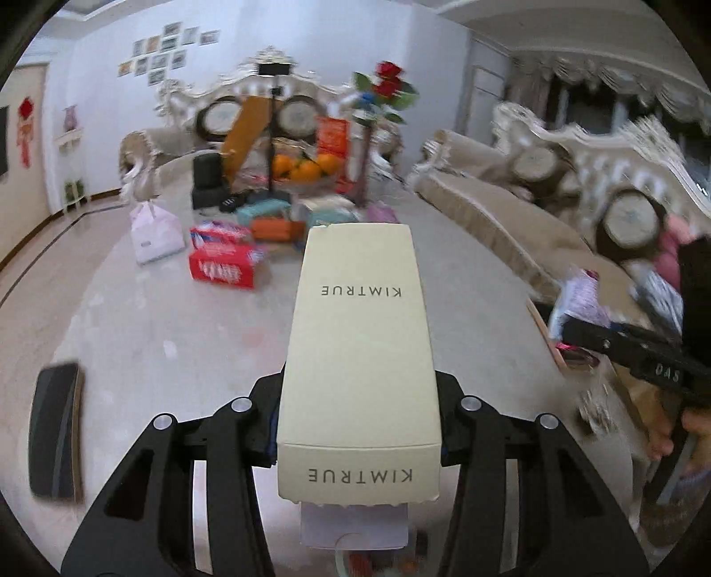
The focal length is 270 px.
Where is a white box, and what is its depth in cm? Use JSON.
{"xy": [359, 437], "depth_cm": 6.6}
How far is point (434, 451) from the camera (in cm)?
6.3
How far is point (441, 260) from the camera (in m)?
0.450
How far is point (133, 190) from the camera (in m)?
1.082
